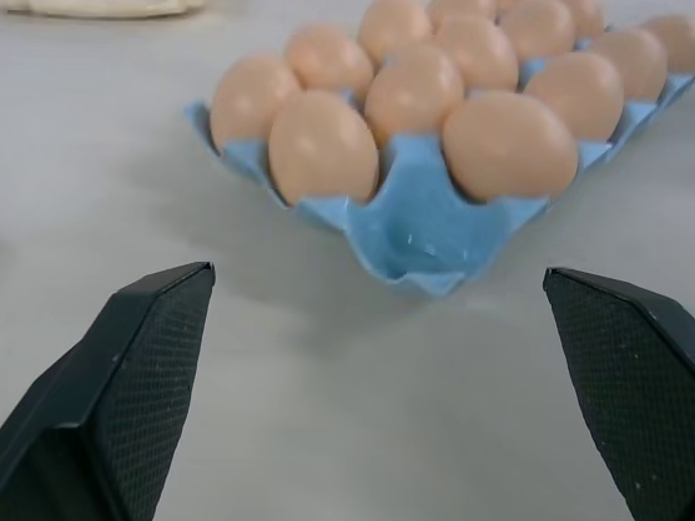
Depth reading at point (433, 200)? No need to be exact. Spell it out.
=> One hundred seventy-three millimetres
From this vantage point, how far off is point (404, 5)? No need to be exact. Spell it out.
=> Two hundred forty-two millimetres
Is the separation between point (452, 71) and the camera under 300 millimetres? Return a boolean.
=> True
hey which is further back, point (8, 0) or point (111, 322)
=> Point (8, 0)
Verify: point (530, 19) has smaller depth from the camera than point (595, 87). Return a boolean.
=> False
